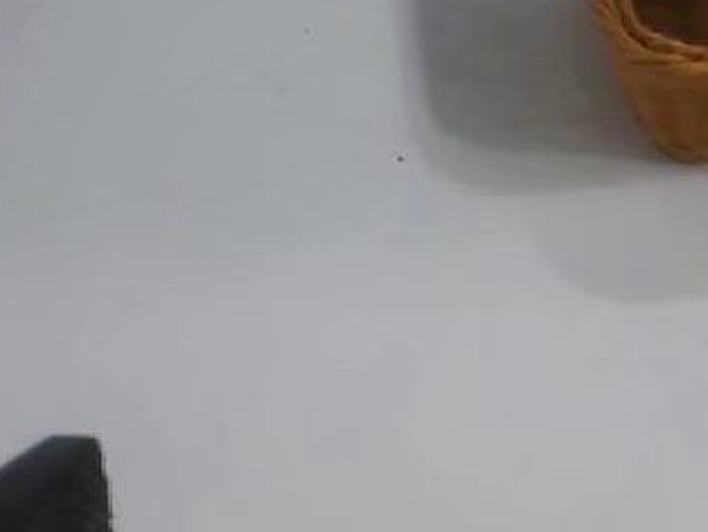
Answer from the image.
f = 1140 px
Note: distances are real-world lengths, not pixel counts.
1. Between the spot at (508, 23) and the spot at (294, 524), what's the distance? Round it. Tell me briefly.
Around 0.24 metres.
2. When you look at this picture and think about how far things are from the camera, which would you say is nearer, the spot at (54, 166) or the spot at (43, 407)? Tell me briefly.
That would be the spot at (43, 407).
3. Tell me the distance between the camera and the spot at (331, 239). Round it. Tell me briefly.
The spot at (331, 239) sits about 0.42 metres away.
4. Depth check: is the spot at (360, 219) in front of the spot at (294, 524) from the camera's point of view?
Nope
